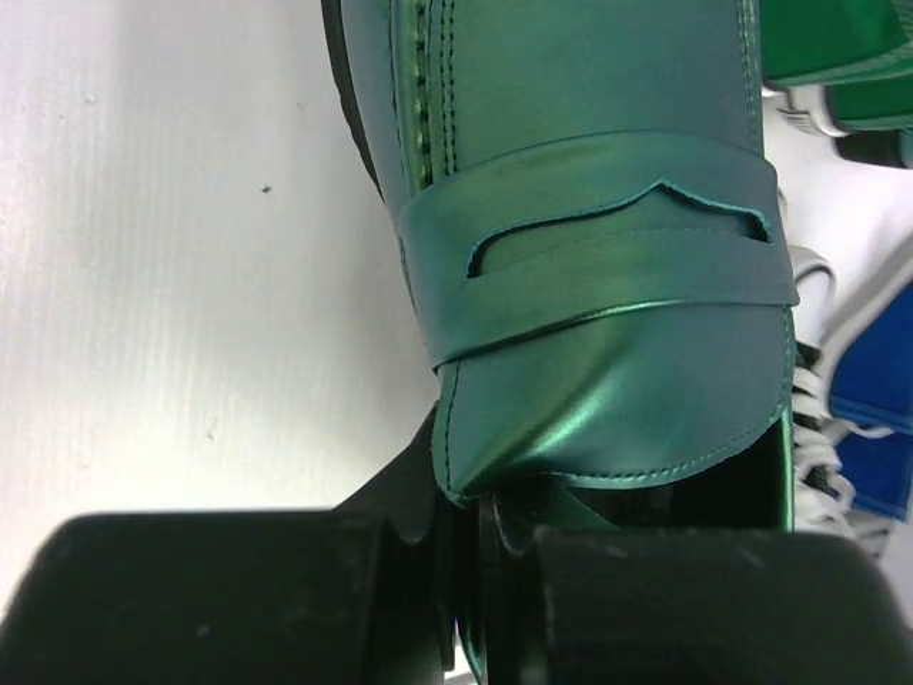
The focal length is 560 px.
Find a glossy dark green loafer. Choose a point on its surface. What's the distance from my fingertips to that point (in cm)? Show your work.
Where the fingertips would meet: pixel (467, 415), depth ≈ 14.9 cm
Glossy dark green loafer: pixel (575, 181), depth ≈ 9.1 cm
Forward = object depth - fingertip depth = 9.1 - 14.9 = -5.8 cm
Right of the fingertips ≈ 1.7 cm
Down from the fingertips ≈ -4.6 cm
Total distance = sqrt(forward^2 + right^2 + down^2) = sqrt((-5.8)^2 + 1.7^2 + (-4.6)^2) = 7.6 cm
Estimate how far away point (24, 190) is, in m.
0.154
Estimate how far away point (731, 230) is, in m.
0.101
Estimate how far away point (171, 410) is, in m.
0.191
